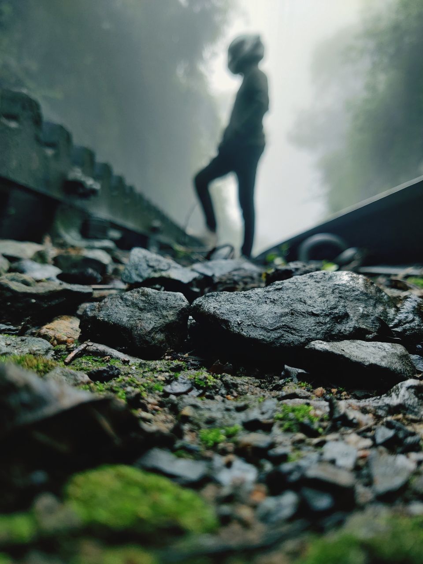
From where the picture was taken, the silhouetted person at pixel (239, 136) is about 2.54 m away.
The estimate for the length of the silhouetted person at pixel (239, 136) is 1.63 m.
